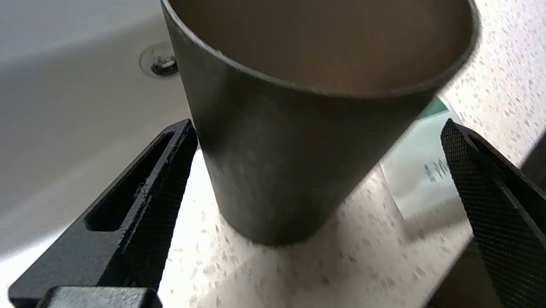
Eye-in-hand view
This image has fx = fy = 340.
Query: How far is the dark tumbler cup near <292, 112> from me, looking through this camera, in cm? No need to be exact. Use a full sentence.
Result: From the viewpoint of this photo, the dark tumbler cup near <292, 112> is 7 centimeters away.
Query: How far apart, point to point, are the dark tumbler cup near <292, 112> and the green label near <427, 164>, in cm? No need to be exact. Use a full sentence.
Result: The actual distance between the dark tumbler cup near <292, 112> and the green label near <427, 164> is close to 13 centimeters.
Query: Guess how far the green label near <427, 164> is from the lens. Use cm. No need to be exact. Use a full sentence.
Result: Looking through the camera, the green label near <427, 164> is about 17 centimeters away.
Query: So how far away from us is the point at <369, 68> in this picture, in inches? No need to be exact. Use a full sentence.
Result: The point at <369, 68> has a depth from the camera of 5 inches.
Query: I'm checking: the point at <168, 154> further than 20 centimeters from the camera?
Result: no
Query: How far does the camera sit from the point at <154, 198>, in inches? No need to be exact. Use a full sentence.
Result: From where the picture was taken, the point at <154, 198> is about 4 inches away.
